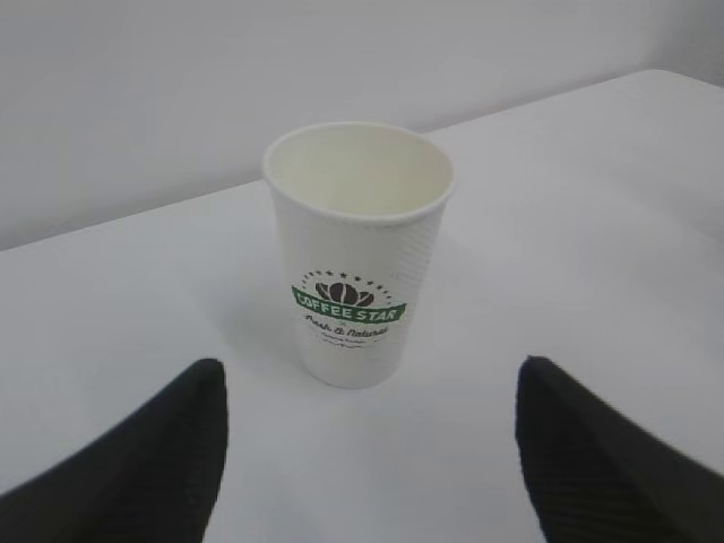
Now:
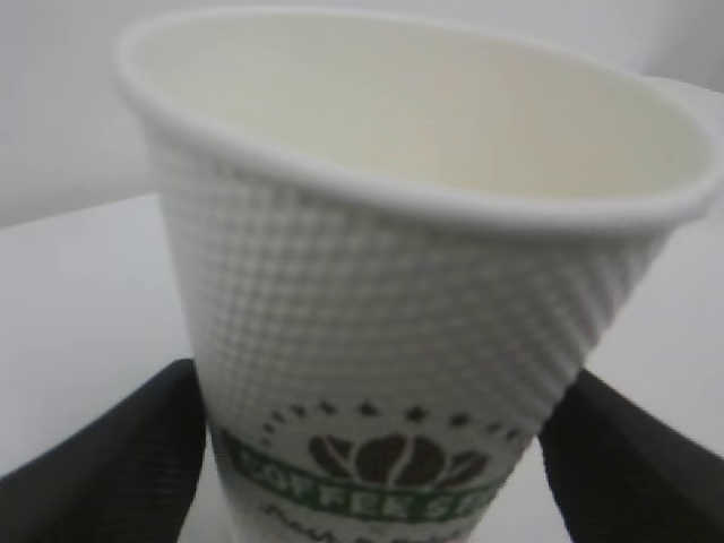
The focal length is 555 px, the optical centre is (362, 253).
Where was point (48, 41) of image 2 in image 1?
[192, 103]
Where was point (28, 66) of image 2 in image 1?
[181, 118]
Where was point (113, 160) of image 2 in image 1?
[225, 167]
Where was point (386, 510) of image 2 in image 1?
[343, 314]
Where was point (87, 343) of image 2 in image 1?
[223, 272]
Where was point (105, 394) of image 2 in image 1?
[234, 295]
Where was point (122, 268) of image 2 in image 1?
[236, 234]
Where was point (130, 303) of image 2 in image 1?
[242, 253]
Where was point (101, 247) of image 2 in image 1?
[223, 221]
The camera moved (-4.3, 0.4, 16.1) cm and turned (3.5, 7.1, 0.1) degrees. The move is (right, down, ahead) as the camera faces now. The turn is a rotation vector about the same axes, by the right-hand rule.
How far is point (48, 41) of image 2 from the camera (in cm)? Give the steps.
Match in image 1: (192, 103)
Lens distortion: small
With the camera's turn undone = (192, 103) rotated by (-3.5, -7.1, -0.1) degrees = (116, 133)
Shift in y = 133 - 41 = 92 px
Pixels from centre = 133 - 253 = -120 px
Depth = (focal length * move down - pixels from centre * move ahead) / shift = (555 * 0.4 - (-120) * 16.1) / 92 = (222 - (-1932)) / 92 = 2154 / 92 = 23.4 cm
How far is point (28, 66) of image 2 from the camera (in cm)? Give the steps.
Match in image 1: (181, 118)
Lens distortion: small
With the camera's turn undone = (181, 118) rotated by (-3.5, -7.1, -0.1) degrees = (104, 148)
Shift in y = 148 - 66 = 82 px
Pixels from centre = 148 - 253 = -105 px
Depth = (focal length * move down - pixels from centre * move ahead) / shift = (555 * 0.4 - (-105) * 16.1) / 82 = (222 - (-1690.5)) / 82 = 1912.5 / 82 = 23.3 cm
